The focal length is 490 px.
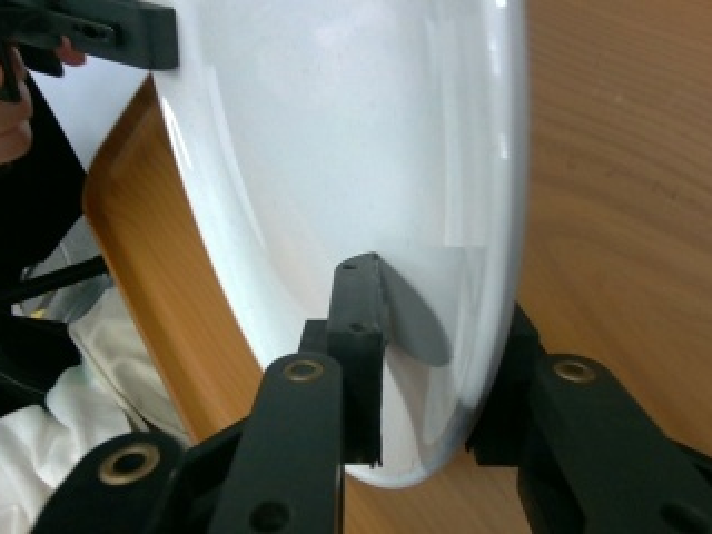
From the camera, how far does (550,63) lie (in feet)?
0.531

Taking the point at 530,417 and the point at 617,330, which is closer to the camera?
the point at 530,417

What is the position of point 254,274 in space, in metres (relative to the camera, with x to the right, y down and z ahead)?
(-0.039, 0.003, 0.190)

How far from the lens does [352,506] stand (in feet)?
0.517

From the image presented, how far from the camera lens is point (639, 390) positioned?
0.124m

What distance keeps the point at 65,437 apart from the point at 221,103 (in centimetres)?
22.7

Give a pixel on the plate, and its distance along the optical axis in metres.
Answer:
[343, 143], 0.125 metres

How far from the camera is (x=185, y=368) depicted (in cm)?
22.1

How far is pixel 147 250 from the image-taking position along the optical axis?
10.28 inches

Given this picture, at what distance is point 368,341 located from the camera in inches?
2.95

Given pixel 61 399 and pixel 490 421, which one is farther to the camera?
pixel 61 399

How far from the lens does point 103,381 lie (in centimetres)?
31.4

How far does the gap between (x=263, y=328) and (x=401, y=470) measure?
0.104 meters

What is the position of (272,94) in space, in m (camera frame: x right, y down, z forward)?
(-0.028, -0.058, 0.163)

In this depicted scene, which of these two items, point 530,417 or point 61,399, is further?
point 61,399

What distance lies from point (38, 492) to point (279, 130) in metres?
0.260

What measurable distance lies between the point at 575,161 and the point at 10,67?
0.720ft

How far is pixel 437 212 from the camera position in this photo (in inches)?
3.59
